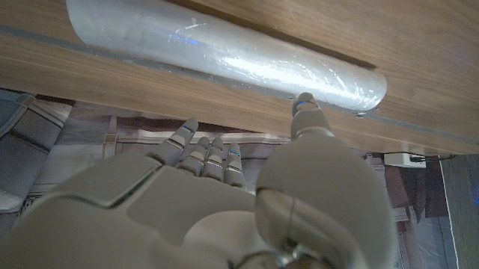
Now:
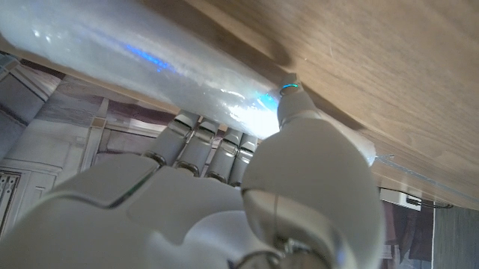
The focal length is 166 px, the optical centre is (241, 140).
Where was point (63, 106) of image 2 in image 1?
[78, 129]
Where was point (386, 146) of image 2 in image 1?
hidden
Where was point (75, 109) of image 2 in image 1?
[89, 130]
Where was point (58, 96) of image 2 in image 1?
[72, 122]
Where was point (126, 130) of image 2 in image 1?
[136, 141]
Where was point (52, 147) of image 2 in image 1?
[73, 167]
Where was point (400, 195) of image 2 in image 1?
[403, 155]
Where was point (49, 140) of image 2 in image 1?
[70, 162]
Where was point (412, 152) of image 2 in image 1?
[390, 98]
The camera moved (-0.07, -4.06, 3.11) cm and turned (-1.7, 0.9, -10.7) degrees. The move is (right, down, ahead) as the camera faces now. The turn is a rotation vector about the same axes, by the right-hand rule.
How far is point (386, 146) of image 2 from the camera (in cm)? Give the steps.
In image 1: hidden, so can't triangulate
Estimated depth ≈ 24.0 cm
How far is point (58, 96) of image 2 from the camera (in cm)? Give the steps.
In image 1: (72, 122)
Lens distortion: small
With the camera's turn undone = (72, 122) rotated by (1.7, -0.9, 10.7) degrees = (72, 85)
Parallax in x = 72 − 58 = 14 px
Pixels from centre = 72 − 241 = -169 px
Depth = (focal length × move right − pixels from centre × move ahead) / parallax = (166 × (-0.07) − (-169) × 3.11) / 14 = (-11.62 − (-525.59)) / 14 = 513.97 / 14 = 36.7 cm
